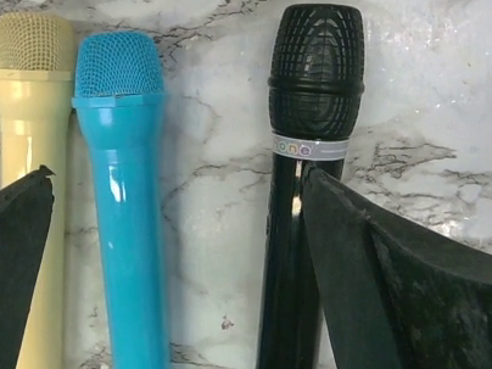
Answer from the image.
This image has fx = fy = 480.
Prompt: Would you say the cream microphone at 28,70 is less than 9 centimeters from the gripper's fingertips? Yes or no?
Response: no

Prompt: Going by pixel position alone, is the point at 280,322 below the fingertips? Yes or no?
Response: yes

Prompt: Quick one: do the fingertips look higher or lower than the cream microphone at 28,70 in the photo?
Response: lower

